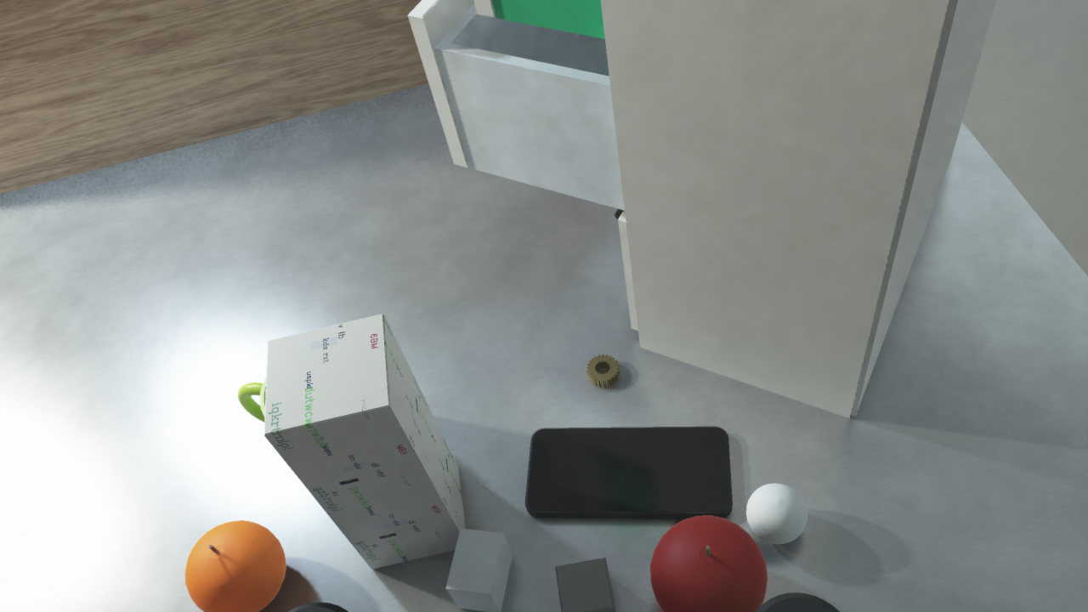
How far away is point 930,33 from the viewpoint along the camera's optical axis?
1.274 ft

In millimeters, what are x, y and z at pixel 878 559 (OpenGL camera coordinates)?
(221, -168, -579)

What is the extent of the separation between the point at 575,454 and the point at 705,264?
6.84 inches

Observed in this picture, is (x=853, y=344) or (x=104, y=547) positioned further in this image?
(x=104, y=547)

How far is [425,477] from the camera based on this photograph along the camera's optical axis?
54.2 centimetres

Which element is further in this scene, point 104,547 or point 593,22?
point 104,547

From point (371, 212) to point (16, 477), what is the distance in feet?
1.25

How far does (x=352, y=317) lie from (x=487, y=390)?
0.15m

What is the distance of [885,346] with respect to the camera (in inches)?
26.69

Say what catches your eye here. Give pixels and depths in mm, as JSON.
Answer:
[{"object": "gear", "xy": [601, 364], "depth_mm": 701}, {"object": "box", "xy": [364, 439], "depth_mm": 498}]

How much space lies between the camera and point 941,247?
0.73 meters

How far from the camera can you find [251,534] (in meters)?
0.60

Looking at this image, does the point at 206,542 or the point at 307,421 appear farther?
the point at 206,542

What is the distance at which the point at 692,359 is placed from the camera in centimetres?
68.8

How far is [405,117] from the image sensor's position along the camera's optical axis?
94.1 cm

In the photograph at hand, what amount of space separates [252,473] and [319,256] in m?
0.23

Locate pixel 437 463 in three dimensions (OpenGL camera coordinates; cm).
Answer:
(-7.1, -10.5, -58.2)

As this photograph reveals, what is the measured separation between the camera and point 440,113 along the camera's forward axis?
0.62 m
